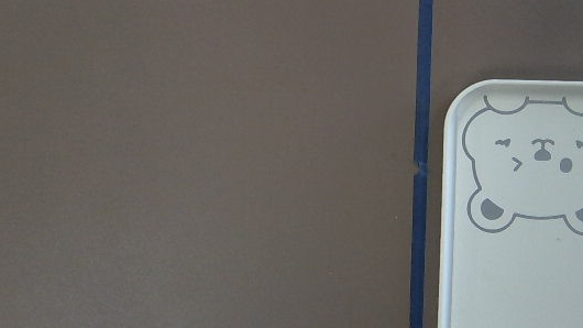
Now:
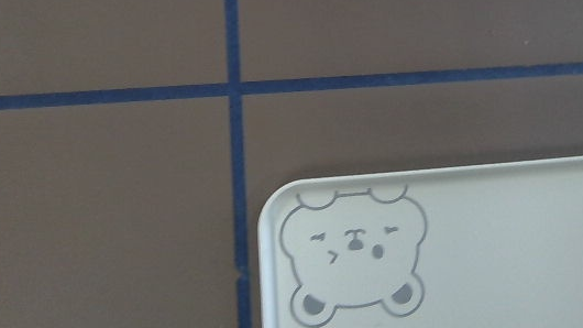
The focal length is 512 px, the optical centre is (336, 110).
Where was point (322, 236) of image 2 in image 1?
[508, 141]
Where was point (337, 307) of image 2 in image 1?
[515, 216]
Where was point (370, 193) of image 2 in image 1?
[564, 102]
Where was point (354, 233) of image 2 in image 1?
[542, 143]
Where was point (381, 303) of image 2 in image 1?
[563, 218]
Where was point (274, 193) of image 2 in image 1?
[463, 90]
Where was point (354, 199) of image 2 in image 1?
[546, 107]
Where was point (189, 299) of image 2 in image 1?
[366, 189]
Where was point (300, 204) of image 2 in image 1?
[487, 106]
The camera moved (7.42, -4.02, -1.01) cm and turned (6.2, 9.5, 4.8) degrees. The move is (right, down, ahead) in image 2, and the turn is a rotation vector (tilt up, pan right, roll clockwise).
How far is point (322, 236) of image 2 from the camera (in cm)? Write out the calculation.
In image 1: (508, 141)
Lens distortion: small
Without the rotation = (508, 141) rotated by (-6.2, -9.5, -4.8) degrees = (423, 184)
Disparity in x = 423 - 322 = 101 px
Pixels from centre = 423 - 336 = 87 px
Depth = (focal length * move right - pixels from centre * move ahead) / disparity = (512 * 7.42 - 87 * (-1.01)) / 101 = (3799.04 - (-87.87)) / 101 = 3886.91 / 101 = 38.5 cm
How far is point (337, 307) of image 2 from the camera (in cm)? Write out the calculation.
In image 1: (515, 216)
Lens distortion: small
Without the rotation = (515, 216) rotated by (-6.2, -9.5, -4.8) degrees = (438, 257)
Disparity in x = 438 - 337 = 101 px
Pixels from centre = 438 - 336 = 102 px
Depth = (focal length * move right - pixels from centre * move ahead) / disparity = (512 * 7.42 - 102 * (-1.01)) / 101 = (3799.04 - (-103.02)) / 101 = 3902.06 / 101 = 38.6 cm
